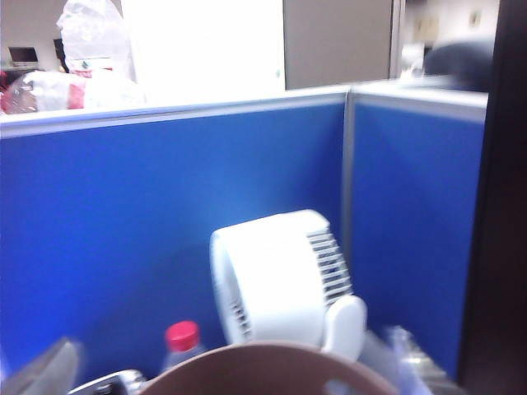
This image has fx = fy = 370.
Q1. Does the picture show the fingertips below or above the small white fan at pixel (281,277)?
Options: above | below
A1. below

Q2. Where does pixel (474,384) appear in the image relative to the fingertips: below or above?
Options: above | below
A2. below

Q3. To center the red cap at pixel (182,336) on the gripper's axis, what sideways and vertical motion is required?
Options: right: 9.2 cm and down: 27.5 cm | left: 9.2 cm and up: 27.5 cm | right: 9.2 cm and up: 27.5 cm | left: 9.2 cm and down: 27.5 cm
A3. left: 9.2 cm and down: 27.5 cm

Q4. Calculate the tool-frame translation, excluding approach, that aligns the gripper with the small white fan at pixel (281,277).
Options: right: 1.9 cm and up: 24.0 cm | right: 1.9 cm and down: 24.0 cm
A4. right: 1.9 cm and down: 24.0 cm

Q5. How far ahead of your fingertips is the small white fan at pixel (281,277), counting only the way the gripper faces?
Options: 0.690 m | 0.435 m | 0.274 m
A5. 0.274 m

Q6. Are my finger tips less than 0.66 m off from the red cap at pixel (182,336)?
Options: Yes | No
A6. Yes

